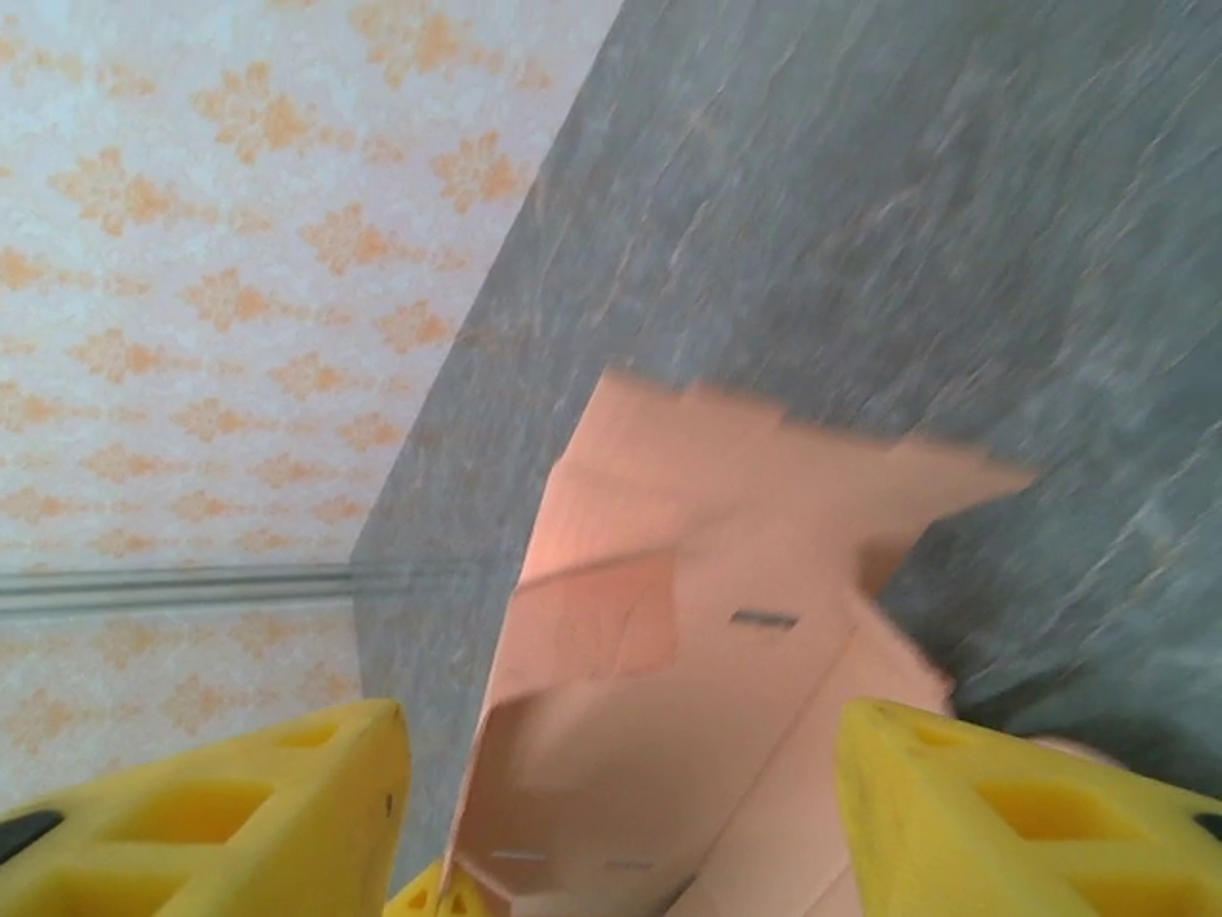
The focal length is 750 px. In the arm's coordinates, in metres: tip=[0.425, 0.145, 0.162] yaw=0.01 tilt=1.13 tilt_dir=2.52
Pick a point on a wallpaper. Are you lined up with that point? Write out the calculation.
Wallpaper: pixel (260, 195)
Where the gripper would land if lowered straight down: (1177, 644)
Error right in the picture ≈ -0.376 m
Error up in the picture ≈ 0.222 m
Picture right, in the arm's axes = (cos(yaw), sin(yaw)) = (cos(0.01), sin(0.01)) = (1.000, 0.010)
Picture up, in the arm's axes = (-sin(yaw), cos(yaw)) = (-0.010, 1.000)
Move = error right * picture right + error up * picture up = -0.376 * (1.000, 0.010) + 0.222 * (-0.010, 1.000) = (-0.378, 0.218) m
Goal = tip + move = (0.425, 0.145) + (-0.378, 0.218) = (0.047, 0.363) m
Distance to move = sqrt((-0.378)^2 + 0.218^2) = 0.436 m
Lined up (within 0.02 m)? 0.436 >= 0.02, so no
